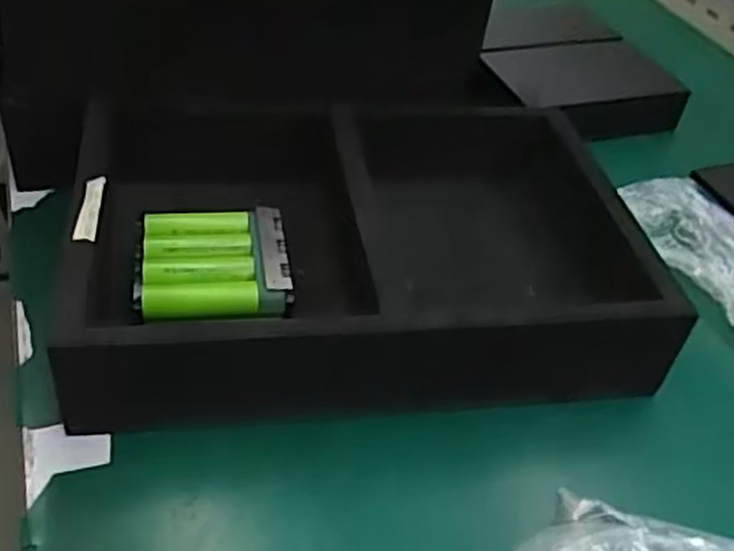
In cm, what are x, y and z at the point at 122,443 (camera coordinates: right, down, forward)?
(-21.5, 14.7, 67.0)

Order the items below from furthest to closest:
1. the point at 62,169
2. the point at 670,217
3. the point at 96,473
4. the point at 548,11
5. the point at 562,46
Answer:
the point at 548,11 > the point at 562,46 > the point at 670,217 > the point at 62,169 > the point at 96,473

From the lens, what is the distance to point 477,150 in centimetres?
95.9

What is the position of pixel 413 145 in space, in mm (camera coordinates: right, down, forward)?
(58, -164, 963)

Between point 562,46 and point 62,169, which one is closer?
point 62,169

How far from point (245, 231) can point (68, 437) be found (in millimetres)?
255

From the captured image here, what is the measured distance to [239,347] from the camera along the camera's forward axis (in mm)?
633

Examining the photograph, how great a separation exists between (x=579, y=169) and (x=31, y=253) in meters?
1.160

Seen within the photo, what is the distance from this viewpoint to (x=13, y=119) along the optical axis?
847 millimetres

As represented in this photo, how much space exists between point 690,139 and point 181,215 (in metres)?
0.967

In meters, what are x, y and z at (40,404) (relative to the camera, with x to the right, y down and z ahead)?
(-0.309, 0.122, 0.723)

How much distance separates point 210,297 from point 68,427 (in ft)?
0.547

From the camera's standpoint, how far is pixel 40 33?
973 mm

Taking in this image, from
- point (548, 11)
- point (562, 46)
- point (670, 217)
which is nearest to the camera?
point (670, 217)

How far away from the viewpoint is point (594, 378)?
2.421ft

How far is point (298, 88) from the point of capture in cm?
102.7

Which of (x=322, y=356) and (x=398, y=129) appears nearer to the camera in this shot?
(x=322, y=356)

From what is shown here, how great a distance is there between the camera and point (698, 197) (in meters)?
0.988

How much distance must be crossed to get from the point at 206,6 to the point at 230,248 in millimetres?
361

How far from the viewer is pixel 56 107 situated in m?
0.851

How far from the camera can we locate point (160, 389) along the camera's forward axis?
2.135 feet

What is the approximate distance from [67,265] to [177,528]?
0.829 feet

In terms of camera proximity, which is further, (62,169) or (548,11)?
(548,11)
